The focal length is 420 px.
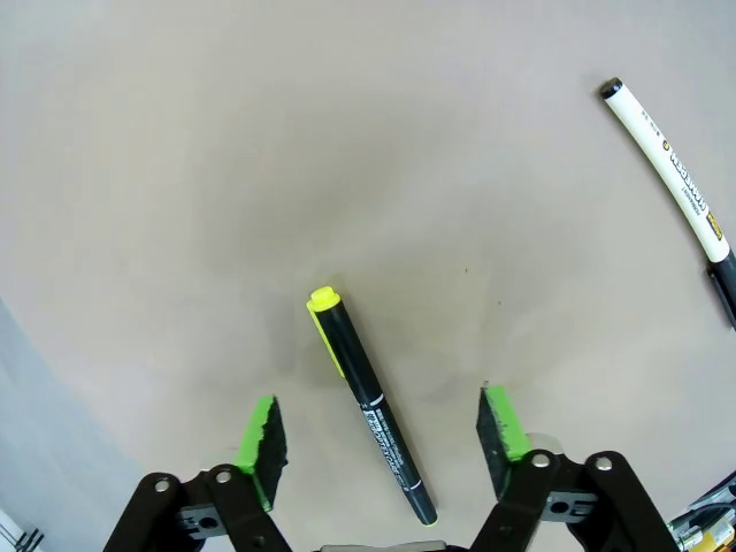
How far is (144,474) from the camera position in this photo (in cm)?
19.8

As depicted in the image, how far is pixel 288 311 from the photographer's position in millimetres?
157

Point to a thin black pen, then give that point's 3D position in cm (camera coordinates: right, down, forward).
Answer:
[368,407], at (0.1, 5.0, 15.8)

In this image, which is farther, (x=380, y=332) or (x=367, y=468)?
(x=367, y=468)

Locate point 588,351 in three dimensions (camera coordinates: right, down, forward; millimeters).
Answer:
(93, 30, 155)

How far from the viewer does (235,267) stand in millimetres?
152

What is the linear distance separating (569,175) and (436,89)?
0.184 ft

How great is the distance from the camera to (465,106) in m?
0.128

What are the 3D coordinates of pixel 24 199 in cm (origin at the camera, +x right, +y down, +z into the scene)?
(-16.3, -3.8, 14.9)

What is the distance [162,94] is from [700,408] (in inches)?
11.49

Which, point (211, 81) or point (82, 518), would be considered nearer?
point (211, 81)

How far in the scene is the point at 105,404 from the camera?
7.21 inches

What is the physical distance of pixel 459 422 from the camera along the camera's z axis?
0.169 meters

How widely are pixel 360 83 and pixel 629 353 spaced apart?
154 mm

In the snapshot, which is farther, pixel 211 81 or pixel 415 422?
pixel 415 422

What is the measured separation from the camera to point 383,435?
0.163m

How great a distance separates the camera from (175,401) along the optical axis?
17.7cm

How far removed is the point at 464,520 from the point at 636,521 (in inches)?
5.64
